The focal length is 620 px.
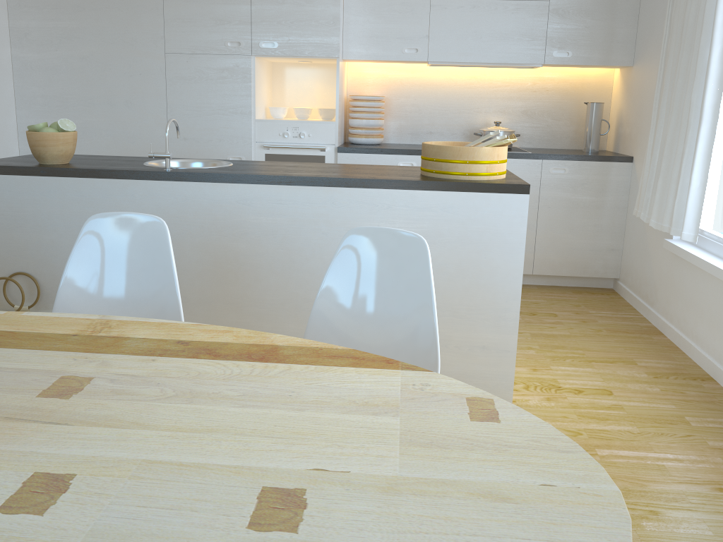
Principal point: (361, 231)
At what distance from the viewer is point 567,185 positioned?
427cm

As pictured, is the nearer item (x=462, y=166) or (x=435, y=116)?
(x=462, y=166)

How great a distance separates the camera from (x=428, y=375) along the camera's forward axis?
1239 mm

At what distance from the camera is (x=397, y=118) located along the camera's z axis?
15.9 ft

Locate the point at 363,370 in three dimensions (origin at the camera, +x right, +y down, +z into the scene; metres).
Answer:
(0.00, 0.28, 1.25)

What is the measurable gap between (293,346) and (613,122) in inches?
157

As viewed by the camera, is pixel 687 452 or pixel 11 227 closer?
pixel 687 452

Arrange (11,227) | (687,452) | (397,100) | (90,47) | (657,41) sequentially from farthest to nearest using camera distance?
(397,100)
(90,47)
(657,41)
(11,227)
(687,452)

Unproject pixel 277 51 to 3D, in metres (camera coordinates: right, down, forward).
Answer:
(-0.57, -1.22, 4.23)

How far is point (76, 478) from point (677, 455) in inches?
86.4

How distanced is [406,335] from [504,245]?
3.14 feet

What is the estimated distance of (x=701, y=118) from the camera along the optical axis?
3084mm

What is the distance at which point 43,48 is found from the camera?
434cm

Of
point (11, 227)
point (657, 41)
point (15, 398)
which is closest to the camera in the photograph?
point (15, 398)

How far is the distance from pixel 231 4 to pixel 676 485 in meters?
3.71

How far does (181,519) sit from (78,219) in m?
2.16

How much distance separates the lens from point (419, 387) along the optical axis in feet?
3.89

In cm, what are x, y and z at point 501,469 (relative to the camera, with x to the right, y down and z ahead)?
(21, 35, 92)

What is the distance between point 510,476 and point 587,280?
384cm

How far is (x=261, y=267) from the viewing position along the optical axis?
8.72 ft

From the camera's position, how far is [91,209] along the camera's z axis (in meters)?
2.66

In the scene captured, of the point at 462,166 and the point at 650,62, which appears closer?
the point at 462,166

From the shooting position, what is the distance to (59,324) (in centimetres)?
146
